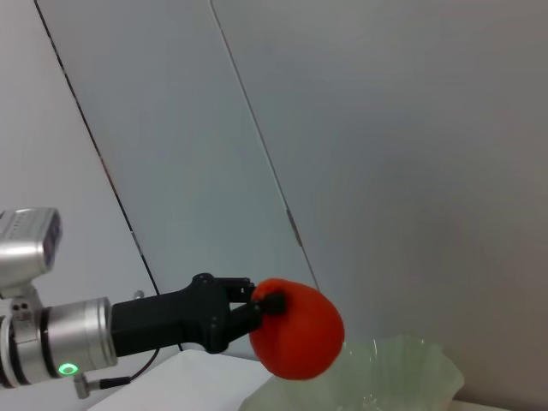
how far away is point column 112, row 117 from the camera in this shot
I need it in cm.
About 80.3cm.
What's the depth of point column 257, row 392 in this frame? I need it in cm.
About 53.0cm.
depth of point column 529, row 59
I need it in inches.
About 14.0in.
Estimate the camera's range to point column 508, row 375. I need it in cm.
About 46.1cm.
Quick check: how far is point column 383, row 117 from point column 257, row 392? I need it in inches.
About 11.8in.
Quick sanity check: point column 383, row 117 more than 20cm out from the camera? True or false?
True.
